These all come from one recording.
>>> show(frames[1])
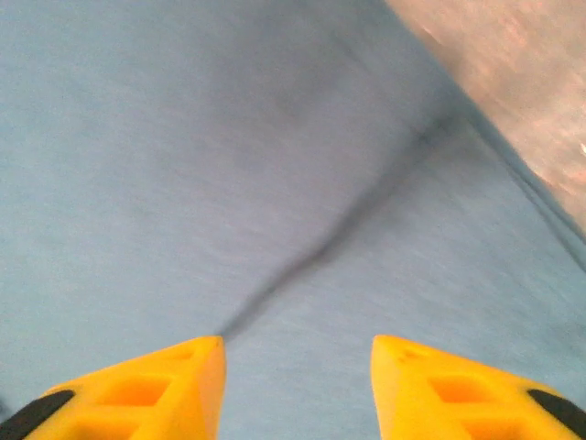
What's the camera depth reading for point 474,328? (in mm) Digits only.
149

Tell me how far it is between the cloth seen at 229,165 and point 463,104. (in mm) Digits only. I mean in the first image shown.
94

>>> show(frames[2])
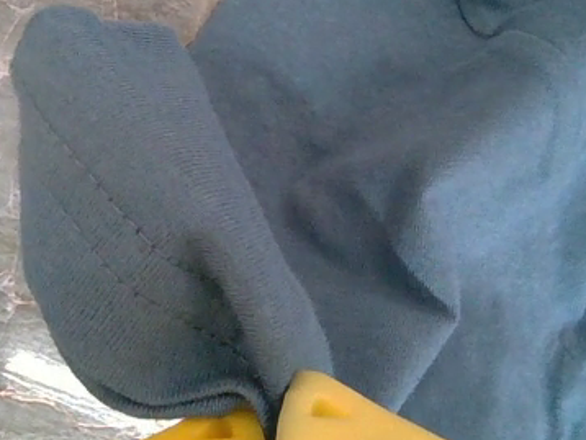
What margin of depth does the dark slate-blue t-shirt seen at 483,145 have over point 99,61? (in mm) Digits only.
39

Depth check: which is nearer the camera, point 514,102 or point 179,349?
point 179,349

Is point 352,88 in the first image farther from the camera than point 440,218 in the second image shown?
No.

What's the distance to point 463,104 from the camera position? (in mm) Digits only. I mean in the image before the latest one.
120

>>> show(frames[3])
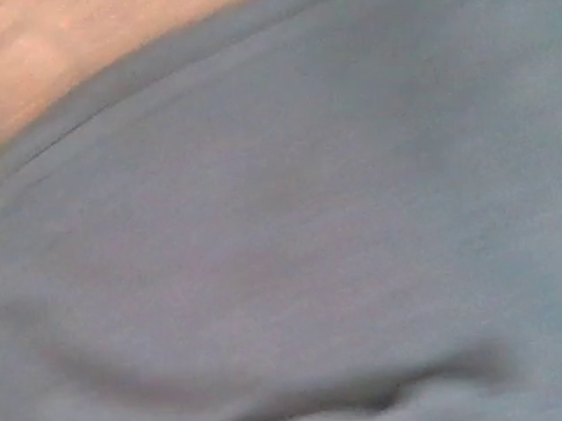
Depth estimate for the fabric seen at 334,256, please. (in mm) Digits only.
187

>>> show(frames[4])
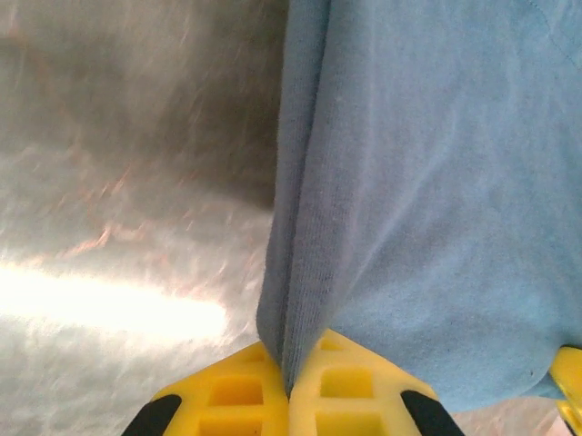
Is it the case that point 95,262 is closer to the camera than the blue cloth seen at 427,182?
Yes.

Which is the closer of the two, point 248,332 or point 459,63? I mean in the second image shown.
point 248,332

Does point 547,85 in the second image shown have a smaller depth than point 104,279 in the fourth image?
No.

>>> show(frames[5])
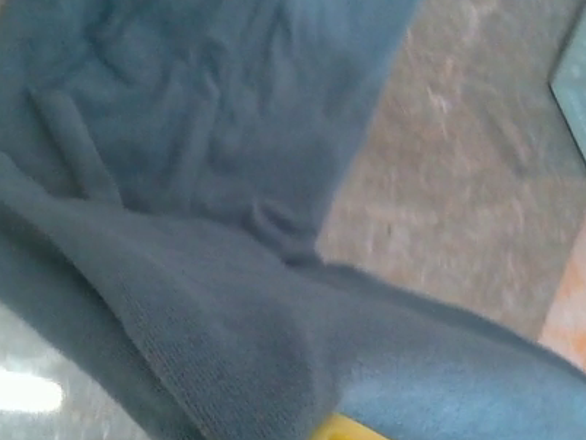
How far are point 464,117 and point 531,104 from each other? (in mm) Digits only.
111

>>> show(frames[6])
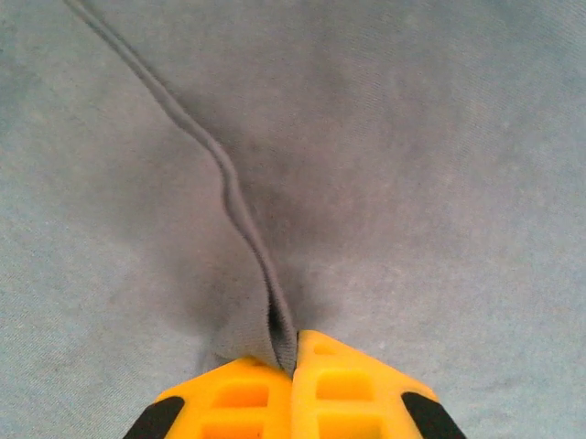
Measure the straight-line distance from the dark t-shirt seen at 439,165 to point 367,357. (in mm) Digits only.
64

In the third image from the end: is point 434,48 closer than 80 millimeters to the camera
No.

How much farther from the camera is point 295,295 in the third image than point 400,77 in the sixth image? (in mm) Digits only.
85

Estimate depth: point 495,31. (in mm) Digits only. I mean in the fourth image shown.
173

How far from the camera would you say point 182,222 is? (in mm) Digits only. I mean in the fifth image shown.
272

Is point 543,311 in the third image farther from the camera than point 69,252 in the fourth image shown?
Yes.

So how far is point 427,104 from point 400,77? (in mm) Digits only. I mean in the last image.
11

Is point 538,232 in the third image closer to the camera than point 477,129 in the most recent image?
No.

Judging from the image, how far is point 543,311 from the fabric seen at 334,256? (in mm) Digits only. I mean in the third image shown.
62

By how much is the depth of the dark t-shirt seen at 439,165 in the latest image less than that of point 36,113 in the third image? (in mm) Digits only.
57

